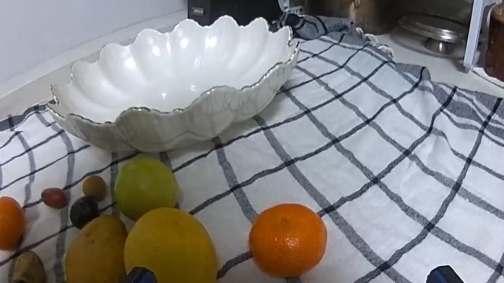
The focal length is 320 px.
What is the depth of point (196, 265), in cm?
15.8
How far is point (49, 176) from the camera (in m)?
0.273
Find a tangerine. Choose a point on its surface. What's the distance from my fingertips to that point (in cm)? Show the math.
Where the fingertips would meet: at (293, 263), depth: about 12.9 cm
Tangerine: at (287, 239), depth: about 17.8 cm
Ahead = object depth - fingertip depth = 17.8 - 12.9 = 4.9 cm
Right of the fingertips: about -0.3 cm
Down from the fingertips: about 0.0 cm
Distance = sqrt(ahead^2 + right^2 + down^2) = sqrt(4.9^2 + (-0.3)^2 + 0.0^2) = 4.9 cm
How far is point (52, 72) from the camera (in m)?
0.418
